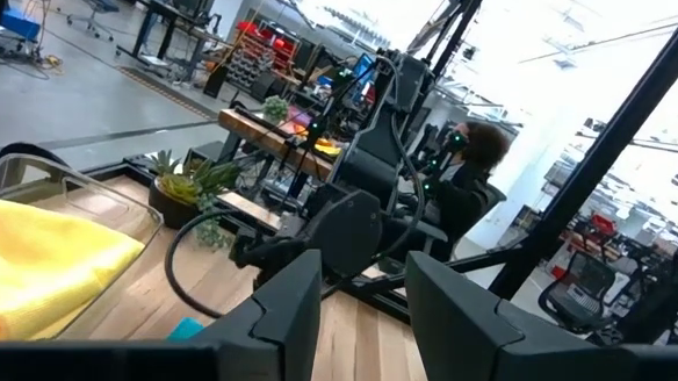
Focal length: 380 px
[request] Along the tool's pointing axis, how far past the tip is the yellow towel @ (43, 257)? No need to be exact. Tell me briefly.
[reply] 20 cm ahead.
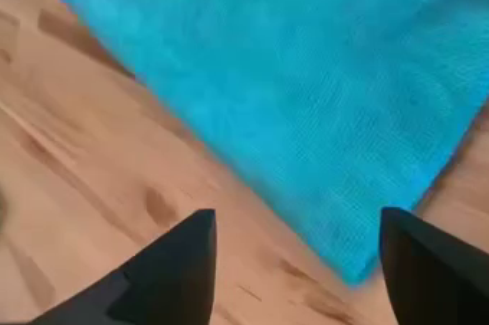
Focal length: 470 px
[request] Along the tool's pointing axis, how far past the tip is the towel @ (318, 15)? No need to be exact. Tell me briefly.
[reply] 13 cm ahead.
